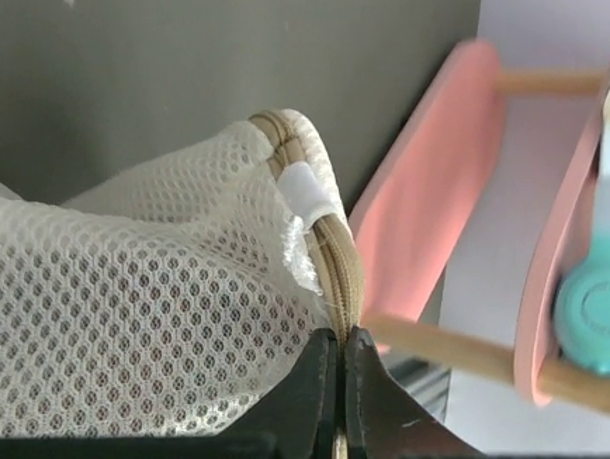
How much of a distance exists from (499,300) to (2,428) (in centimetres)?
67.4

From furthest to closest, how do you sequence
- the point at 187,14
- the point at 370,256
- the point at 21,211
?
the point at 370,256 > the point at 187,14 > the point at 21,211

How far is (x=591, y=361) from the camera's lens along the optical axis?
1.228 ft

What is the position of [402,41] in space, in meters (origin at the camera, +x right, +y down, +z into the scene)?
(0.096, -0.183, 0.544)

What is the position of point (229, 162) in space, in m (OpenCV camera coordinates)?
(-0.024, -0.021, 0.180)

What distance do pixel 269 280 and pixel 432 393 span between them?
65.3cm

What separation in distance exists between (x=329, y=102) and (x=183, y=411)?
35.6cm

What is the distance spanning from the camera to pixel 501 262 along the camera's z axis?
2.376 ft

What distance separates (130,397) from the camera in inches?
6.15

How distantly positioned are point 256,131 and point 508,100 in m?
0.614

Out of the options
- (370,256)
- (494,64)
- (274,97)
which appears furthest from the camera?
(494,64)

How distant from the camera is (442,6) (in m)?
0.595

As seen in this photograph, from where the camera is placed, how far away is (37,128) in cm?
28.7

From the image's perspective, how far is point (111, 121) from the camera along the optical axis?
319mm

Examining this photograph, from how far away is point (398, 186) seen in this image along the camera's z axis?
0.525 meters

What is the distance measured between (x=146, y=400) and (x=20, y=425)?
0.036 m

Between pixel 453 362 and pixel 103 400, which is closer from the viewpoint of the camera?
pixel 103 400

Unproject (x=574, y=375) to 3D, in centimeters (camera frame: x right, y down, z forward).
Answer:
(20.2, 10.9, 39.2)

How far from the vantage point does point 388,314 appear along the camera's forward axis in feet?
1.667

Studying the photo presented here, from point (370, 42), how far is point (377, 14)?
27mm

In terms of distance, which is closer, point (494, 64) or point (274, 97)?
point (274, 97)

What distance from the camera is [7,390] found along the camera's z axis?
15.9 centimetres

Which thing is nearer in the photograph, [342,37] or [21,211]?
[21,211]
